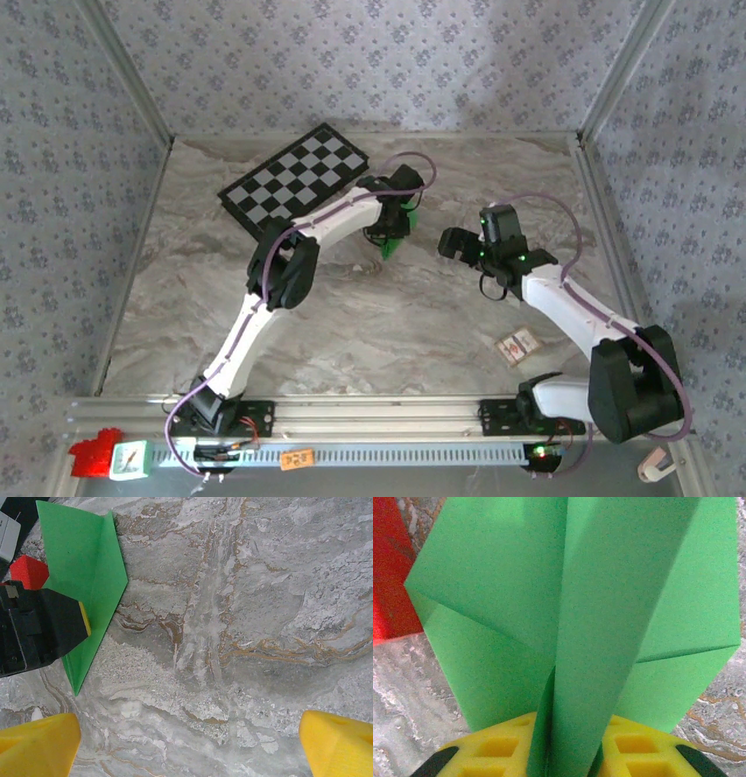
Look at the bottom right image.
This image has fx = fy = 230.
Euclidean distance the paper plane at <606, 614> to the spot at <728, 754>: 100 millimetres
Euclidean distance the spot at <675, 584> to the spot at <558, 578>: 42 millimetres
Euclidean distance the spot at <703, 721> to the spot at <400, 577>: 128 millimetres
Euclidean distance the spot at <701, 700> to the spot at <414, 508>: 133 millimetres
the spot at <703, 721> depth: 98 millimetres
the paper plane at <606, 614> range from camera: 49 millimetres
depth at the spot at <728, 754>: 101 millimetres
